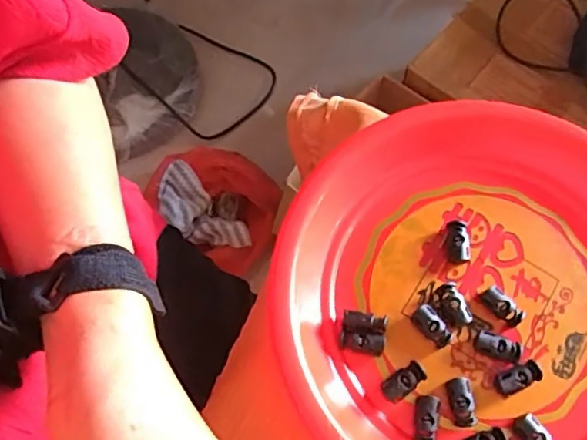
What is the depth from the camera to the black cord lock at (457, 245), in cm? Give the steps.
Opposite edges: (457, 219), (457, 265)
True size across the line of sight ≈ 2.9 cm
Size in pixels = 265 - 219 = 46 px
Focal length ≈ 580 px
Depth = focal length × true size / size in pixels = 580 × 2.9 / 46 = 36.6 cm
